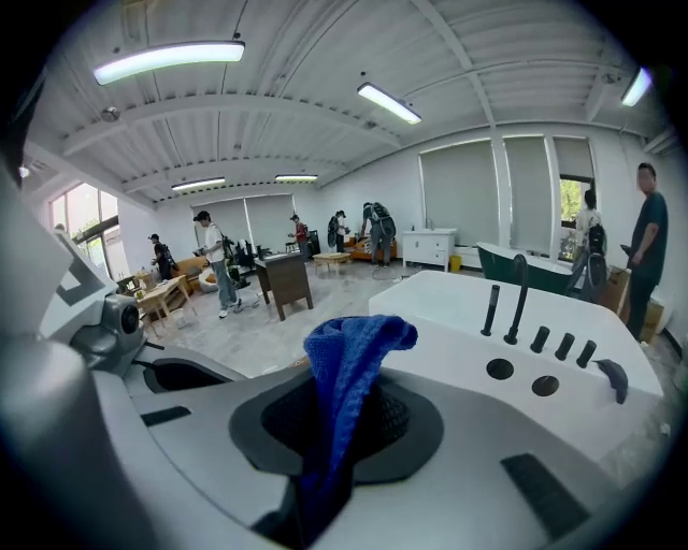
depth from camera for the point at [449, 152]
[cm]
235 cm

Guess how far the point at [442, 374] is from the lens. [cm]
64 cm

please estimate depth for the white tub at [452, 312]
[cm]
66 cm

